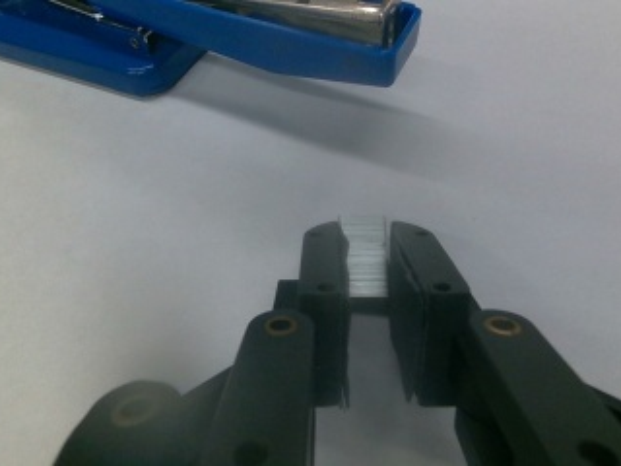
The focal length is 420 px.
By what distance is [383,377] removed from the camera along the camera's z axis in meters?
0.10

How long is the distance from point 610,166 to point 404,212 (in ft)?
0.22

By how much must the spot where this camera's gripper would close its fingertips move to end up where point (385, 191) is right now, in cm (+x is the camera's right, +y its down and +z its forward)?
(0.9, -1.9, 1.6)

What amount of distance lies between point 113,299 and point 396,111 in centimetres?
10.6

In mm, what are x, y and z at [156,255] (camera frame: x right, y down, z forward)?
(-44, 6, 121)

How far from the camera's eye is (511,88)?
14.7cm

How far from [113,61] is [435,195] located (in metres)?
0.12

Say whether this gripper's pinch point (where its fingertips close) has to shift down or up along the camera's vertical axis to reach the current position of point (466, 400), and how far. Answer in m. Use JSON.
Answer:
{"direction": "down", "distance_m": 0.021}

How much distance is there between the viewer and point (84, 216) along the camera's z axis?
0.426 feet

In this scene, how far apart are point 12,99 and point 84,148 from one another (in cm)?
4.2

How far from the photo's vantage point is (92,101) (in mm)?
156

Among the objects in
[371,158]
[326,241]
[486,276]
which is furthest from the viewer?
[371,158]

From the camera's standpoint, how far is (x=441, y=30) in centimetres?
16.6

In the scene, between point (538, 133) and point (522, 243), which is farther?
point (538, 133)

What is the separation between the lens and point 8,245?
0.13 m

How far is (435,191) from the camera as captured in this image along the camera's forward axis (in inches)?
4.97

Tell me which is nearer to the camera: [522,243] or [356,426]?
[356,426]

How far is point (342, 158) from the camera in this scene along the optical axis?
0.14 meters

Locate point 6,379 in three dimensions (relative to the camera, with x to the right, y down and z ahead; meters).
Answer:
(-0.075, 0.036, 0.106)

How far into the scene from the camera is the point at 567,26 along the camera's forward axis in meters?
0.16

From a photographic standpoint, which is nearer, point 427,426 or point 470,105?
point 427,426

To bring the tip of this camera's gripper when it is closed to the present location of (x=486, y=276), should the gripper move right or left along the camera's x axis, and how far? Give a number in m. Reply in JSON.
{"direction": "right", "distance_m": 0.034}

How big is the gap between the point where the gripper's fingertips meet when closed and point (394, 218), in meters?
0.02

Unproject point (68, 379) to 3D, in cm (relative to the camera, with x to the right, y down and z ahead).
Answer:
(-5.9, 3.6, 10.5)

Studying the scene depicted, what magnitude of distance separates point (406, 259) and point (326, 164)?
60mm

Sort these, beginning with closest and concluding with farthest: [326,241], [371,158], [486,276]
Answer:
[326,241] < [486,276] < [371,158]

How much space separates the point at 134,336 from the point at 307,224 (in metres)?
0.06
